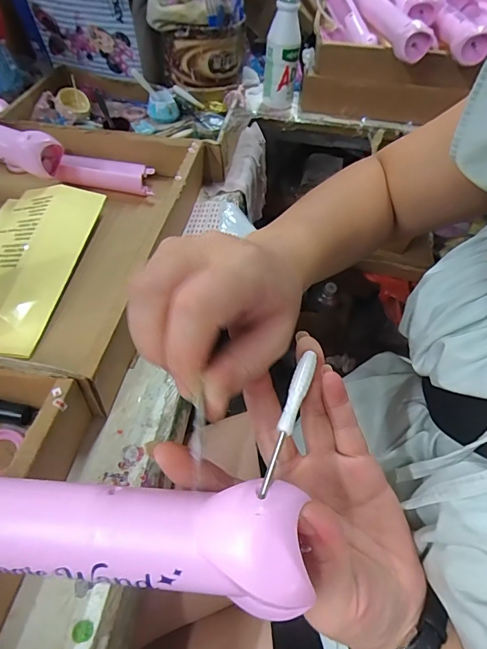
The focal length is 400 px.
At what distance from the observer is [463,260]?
0.24m

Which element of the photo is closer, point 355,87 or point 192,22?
point 192,22

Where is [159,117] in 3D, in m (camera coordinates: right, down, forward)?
(-0.126, -0.310, 0.605)

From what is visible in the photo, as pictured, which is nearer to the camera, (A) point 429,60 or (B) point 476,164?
(B) point 476,164

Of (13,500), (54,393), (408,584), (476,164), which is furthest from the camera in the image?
(54,393)

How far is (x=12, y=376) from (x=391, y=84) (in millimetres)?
646

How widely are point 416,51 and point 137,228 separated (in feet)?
1.49

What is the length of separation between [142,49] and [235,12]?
5.63 inches

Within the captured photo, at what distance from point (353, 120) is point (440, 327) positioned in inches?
21.59

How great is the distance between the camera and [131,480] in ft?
0.92

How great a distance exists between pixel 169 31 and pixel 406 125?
384 millimetres

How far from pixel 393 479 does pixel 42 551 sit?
0.20 meters

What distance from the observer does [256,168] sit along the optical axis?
600 millimetres

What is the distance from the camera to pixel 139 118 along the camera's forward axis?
2.023 feet

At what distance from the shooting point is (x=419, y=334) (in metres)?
0.24

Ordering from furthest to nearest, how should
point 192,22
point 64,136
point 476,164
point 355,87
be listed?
point 355,87, point 192,22, point 64,136, point 476,164

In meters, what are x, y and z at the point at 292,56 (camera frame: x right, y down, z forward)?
(0.076, -0.414, 0.622)

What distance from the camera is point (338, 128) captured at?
0.66m

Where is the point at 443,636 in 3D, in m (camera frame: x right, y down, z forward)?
(0.097, 0.152, 0.196)

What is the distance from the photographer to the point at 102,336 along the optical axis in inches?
11.42

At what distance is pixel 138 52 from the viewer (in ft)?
1.92

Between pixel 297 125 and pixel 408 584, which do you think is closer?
pixel 408 584

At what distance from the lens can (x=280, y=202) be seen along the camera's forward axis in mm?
888
